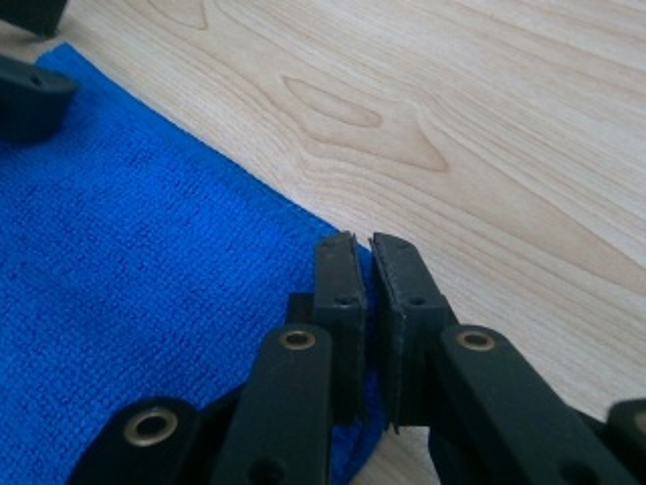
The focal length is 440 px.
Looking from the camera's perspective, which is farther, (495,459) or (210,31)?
(210,31)

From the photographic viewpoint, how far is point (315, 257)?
88 mm

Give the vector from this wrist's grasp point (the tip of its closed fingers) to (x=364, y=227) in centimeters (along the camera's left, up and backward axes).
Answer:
(-0.2, 1.1, -1.0)

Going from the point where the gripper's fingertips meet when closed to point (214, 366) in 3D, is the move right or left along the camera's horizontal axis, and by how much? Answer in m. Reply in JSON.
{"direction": "left", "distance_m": 0.031}

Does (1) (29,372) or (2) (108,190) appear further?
(2) (108,190)

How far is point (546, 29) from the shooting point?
0.15 metres

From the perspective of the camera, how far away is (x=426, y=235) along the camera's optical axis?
0.397ft

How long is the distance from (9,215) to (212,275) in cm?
5.4

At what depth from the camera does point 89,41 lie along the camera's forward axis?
0.15 meters

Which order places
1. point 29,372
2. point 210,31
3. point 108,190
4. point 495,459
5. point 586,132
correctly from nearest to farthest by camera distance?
point 495,459
point 29,372
point 108,190
point 586,132
point 210,31

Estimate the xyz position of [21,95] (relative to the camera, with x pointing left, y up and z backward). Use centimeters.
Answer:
(8.3, 4.0, -12.0)

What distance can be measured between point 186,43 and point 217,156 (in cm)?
5.9

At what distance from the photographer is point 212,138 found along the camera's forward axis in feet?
0.45

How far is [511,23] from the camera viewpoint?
0.15 metres

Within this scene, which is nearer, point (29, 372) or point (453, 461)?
point (453, 461)

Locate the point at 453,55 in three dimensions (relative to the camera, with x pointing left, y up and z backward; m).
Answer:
(-0.044, 0.063, -0.148)

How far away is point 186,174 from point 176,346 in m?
0.04

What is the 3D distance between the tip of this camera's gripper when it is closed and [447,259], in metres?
0.03

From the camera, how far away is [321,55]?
0.15 metres

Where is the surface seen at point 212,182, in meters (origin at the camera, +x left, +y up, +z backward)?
(0.028, 0.015, -0.111)

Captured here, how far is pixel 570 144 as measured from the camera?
0.433 ft

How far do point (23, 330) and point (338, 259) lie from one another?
6.9cm

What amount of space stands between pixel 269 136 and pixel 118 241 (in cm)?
5.7

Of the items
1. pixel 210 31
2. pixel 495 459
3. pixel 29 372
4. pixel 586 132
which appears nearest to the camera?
pixel 495 459

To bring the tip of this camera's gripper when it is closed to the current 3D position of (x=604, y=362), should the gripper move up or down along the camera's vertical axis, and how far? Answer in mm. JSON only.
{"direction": "down", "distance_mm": 23}

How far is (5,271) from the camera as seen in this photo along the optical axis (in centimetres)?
9.9
